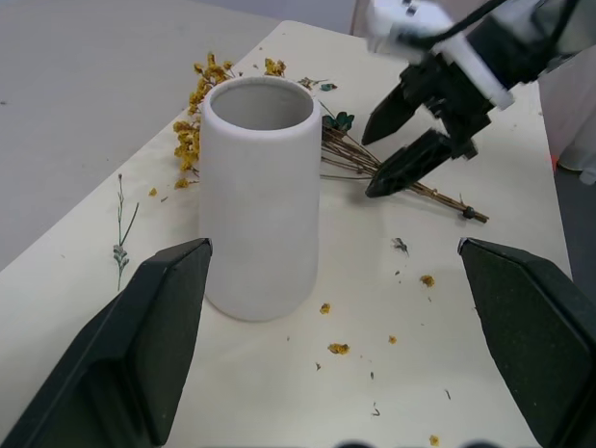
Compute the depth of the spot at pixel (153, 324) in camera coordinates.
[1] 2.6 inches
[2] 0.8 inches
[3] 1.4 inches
[1]
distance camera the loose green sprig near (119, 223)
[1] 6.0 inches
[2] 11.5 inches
[2]
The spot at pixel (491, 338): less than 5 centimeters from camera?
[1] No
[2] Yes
[1]
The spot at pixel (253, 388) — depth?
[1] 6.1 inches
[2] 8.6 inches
[2]
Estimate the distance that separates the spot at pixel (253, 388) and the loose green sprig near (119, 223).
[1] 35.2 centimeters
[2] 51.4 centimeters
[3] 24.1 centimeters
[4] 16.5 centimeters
[4]
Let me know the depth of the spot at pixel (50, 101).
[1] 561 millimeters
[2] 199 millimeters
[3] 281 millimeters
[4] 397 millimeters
[4]
